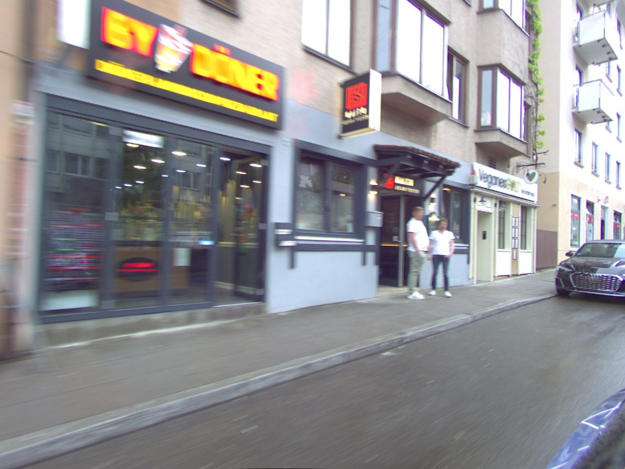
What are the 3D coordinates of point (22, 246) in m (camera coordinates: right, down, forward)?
(-3.02, 0.12, 3.81)

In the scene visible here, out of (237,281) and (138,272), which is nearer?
(138,272)

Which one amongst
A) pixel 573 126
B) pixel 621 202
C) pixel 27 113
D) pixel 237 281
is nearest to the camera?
pixel 27 113

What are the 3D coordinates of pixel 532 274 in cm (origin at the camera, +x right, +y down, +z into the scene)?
(740, 132, 1379)

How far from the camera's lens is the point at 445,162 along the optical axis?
9038 mm

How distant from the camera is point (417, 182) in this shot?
9391mm

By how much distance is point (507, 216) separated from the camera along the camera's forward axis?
13.5 meters

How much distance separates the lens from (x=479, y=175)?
11157 mm

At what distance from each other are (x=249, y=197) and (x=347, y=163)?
2.04 metres

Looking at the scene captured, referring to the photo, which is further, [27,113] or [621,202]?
[621,202]

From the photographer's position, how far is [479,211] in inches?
500

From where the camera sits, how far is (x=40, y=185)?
4.03 m

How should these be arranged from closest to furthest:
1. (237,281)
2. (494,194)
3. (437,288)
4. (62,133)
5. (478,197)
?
(62,133)
(237,281)
(437,288)
(478,197)
(494,194)

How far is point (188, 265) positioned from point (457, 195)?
26.7ft

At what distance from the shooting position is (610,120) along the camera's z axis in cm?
2394

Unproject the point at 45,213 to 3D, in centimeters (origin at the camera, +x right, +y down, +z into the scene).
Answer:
(-297, -23, 410)

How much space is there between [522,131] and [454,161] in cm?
380

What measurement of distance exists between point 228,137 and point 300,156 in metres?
1.64

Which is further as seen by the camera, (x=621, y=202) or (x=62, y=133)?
(x=621, y=202)

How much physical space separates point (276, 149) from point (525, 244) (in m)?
12.1

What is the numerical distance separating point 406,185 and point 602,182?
62.5ft

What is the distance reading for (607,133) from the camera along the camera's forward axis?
2305 cm

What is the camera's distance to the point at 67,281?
14.0ft
